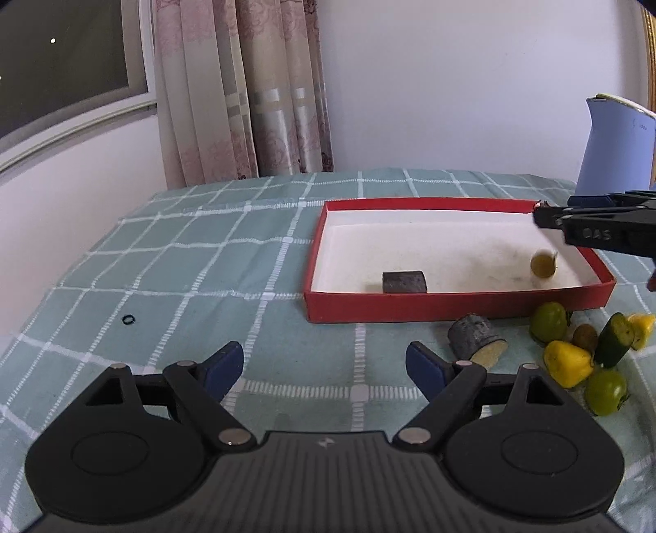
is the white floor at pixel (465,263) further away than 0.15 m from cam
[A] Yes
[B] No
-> A
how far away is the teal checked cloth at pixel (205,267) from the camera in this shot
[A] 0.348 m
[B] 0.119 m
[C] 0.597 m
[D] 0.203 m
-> A
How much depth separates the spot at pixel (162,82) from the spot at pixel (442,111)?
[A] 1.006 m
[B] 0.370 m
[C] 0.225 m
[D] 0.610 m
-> B
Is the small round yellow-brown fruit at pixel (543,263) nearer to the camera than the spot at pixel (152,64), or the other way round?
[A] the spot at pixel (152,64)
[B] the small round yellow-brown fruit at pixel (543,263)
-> B
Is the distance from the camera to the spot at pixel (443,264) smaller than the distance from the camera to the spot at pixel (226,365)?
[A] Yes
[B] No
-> B
